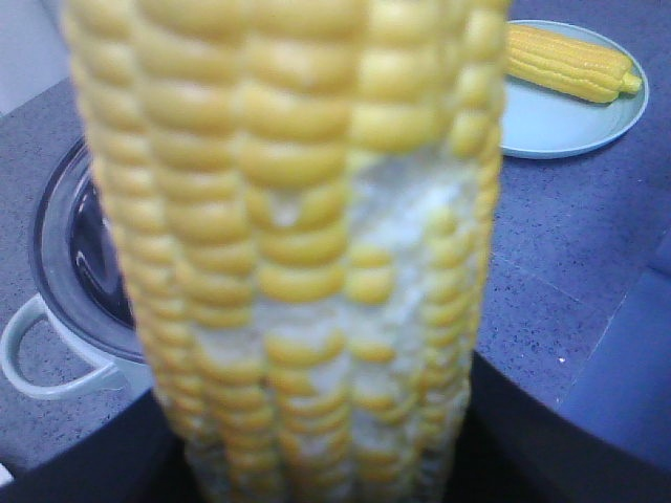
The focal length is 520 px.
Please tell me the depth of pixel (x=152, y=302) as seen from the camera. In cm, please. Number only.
6.7

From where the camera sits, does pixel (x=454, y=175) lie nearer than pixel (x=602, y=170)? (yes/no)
Yes.

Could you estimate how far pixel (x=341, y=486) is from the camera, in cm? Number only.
7.8

